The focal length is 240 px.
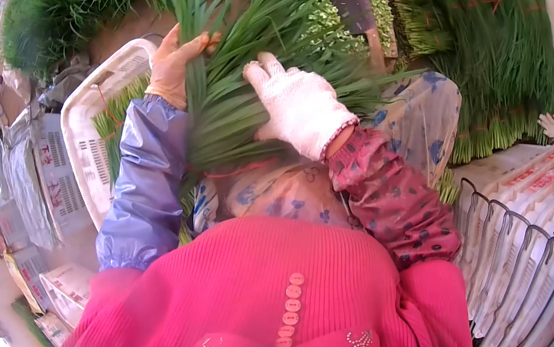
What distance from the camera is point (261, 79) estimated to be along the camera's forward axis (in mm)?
284

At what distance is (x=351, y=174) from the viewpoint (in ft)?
0.780

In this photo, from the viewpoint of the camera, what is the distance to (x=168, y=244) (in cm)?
27.0

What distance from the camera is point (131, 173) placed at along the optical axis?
0.270m

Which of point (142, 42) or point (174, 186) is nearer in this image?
point (174, 186)

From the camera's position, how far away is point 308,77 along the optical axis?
27.6 cm

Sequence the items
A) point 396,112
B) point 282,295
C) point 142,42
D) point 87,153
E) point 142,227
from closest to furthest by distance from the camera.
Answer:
point 282,295 → point 142,227 → point 396,112 → point 142,42 → point 87,153

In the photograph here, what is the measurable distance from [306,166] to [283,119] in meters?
0.083

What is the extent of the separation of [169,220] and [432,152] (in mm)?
434

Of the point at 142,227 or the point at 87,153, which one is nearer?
the point at 142,227

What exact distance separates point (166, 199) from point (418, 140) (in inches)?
16.07

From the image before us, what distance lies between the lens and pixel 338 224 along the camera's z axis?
0.279 metres

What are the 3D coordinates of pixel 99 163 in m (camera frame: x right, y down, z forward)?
(-0.643, -0.017, 0.676)

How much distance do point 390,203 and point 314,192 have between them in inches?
3.87

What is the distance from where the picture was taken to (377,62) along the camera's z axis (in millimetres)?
454

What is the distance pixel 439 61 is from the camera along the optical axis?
2.167 feet

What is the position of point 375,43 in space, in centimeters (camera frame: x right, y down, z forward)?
(23.4, -28.8, 44.4)

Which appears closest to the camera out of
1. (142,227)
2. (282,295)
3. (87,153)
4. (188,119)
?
(282,295)

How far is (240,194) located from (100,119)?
0.710m

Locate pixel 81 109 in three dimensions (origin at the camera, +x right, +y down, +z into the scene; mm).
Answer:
(-707, -210, 605)

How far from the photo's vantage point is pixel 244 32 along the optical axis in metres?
0.288

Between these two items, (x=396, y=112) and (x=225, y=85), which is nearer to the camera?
(x=225, y=85)

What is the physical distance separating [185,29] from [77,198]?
1028 millimetres
